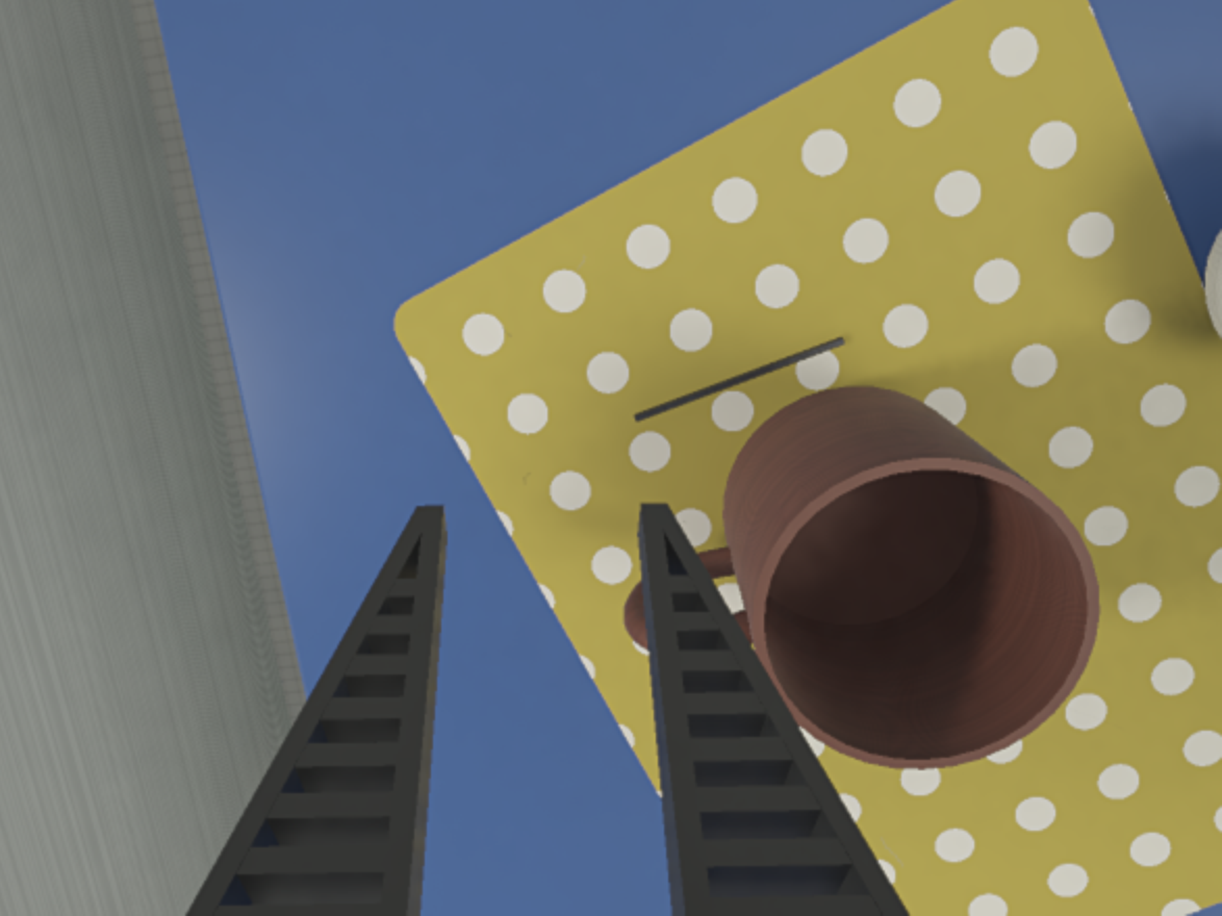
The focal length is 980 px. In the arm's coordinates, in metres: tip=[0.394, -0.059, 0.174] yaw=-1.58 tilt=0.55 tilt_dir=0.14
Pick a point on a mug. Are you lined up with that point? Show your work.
Mug: at (900, 581)
Going straight down, the gripper lands at: (593, 321)
Gap right in the picture ≈ 0.107 m
Gap up in the picture ≈ -0.089 m
Picture right, in the arm's axes = (cos(yaw), sin(yaw)) = (cos(-1.58), sin(-1.58)) = (-0.009, -1.000)
Picture up, in the arm's axes = (-sin(yaw), cos(yaw)) = (1.000, -0.009)
Move = gap right × picture right + gap up × picture up = 0.107 × (-0.009, -1.000) + (-0.089) × (1.000, -0.009) = (-0.090, -0.106) m
Goal = tip + move = (0.394, -0.059) + (-0.090, -0.106) = (0.304, -0.165) m
Length of the move = √((-0.090)² + (-0.106)²) = 0.139 m
Lined up (within 0.02 m)? 0.139 ≥ 0.02, so no
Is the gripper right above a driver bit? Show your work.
Driver bit: at (740, 379)
Going straight down, the gripper lands at: (593, 321)
Gap right in the picture ≈ 0.049 m
Gap up in the picture ≈ -0.019 m
Picture right, in the arm's axes = (cos(yaw), sin(yaw)) = (cos(-1.58), sin(-1.58)) = (-0.009, -1.000)
Picture up, in the arm's axes = (-sin(yaw), cos(yaw)) = (1.000, -0.009)
Move = gap right × picture right + gap up × picture up = 0.049 × (-0.009, -1.000) + (-0.019) × (1.000, -0.009) = (-0.019, -0.049) m
Goal = tip + move = (0.394, -0.059) + (-0.019, -0.049) = (0.375, -0.108) m
Length of the move = √((-0.019)² + (-0.049)²) = 0.053 m
Lined up (within 0.02 m)? 0.053 ≥ 0.02, so no
